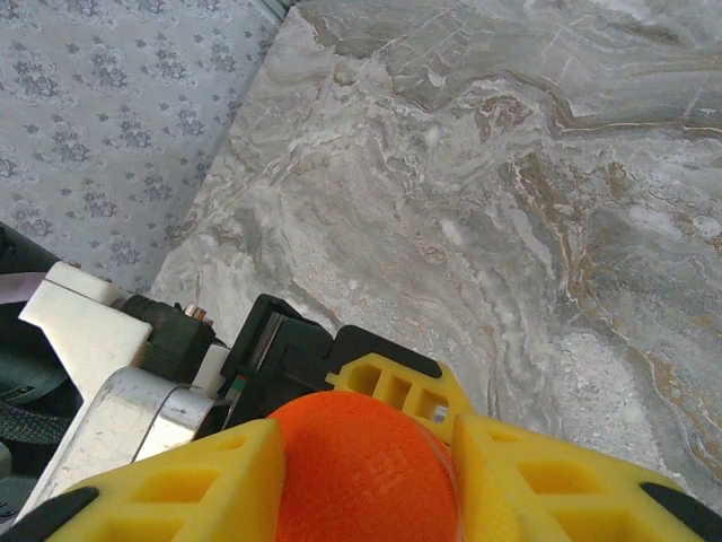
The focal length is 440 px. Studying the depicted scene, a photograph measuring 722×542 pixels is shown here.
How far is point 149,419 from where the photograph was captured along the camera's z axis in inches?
3.56

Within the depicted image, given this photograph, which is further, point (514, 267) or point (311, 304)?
point (311, 304)

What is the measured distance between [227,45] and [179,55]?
8.1 cm

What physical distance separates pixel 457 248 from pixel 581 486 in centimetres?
33.7

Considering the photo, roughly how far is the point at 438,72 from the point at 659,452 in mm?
396

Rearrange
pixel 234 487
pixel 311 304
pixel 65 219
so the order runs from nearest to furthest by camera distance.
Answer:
pixel 234 487
pixel 311 304
pixel 65 219

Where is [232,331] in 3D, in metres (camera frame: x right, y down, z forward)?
(-0.159, 0.073, 0.540)

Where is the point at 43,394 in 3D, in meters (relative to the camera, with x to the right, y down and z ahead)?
(-0.121, 0.047, 0.165)

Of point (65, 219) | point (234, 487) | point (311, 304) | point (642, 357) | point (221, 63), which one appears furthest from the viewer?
point (221, 63)

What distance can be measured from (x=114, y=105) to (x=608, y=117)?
2.036 ft

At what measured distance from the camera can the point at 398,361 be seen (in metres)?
0.154

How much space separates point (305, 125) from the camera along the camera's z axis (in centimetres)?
57.5

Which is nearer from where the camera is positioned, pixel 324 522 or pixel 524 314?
pixel 324 522

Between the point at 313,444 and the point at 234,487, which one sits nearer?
the point at 234,487

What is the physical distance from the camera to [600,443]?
0.294 m

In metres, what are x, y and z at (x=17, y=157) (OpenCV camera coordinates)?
(-0.444, -0.147, 0.562)

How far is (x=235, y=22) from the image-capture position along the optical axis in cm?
69.6

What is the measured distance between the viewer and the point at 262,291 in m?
0.530

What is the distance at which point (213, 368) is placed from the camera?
0.157 meters

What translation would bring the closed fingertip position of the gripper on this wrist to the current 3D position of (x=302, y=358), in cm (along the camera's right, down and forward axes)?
(-2.2, -0.5, 6.3)

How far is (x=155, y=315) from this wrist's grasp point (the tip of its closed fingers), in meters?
0.059

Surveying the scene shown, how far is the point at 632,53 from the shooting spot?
1.173ft

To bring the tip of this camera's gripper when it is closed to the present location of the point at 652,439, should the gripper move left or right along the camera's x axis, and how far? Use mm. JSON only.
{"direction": "right", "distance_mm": 184}

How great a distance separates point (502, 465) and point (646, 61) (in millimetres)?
401

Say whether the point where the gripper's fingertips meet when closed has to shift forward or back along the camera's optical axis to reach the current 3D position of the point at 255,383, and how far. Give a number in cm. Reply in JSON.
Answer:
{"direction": "forward", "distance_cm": 6.3}

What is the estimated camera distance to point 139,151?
66.1 centimetres

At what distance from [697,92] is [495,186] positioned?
0.515ft
